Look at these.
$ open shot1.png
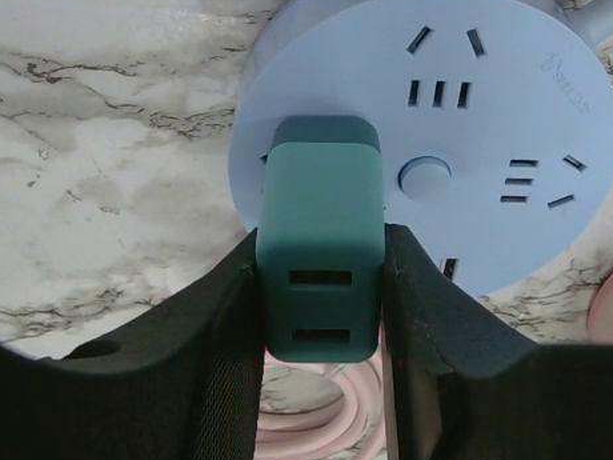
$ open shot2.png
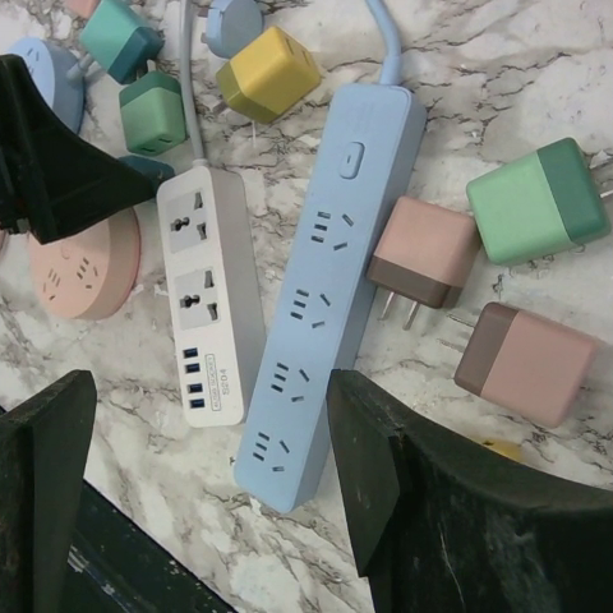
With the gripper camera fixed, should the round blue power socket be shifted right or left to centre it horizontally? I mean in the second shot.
Right.
